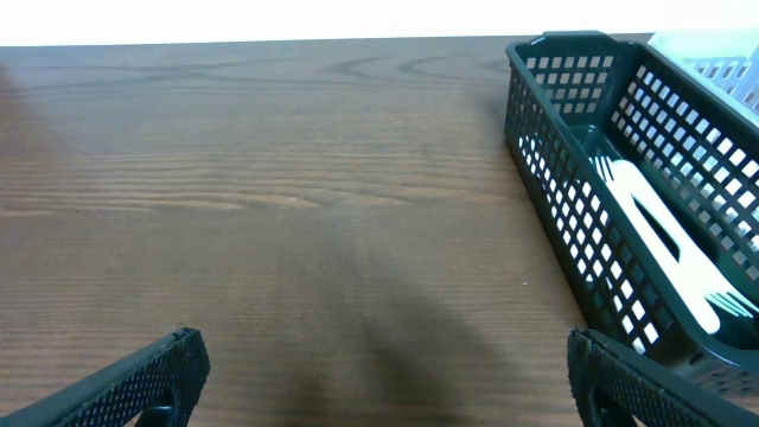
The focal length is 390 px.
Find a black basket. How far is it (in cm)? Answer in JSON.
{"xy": [599, 93], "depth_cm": 36.8}
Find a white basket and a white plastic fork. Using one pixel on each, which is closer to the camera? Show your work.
White basket: at (715, 53), depth ≈ 34.9 cm
White plastic fork: at (700, 282), depth ≈ 25.3 cm
Compare the depths: 25.3 < 34.9
Answer: white plastic fork
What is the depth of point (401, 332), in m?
0.241
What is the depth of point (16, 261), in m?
0.282
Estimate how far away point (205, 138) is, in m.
0.388
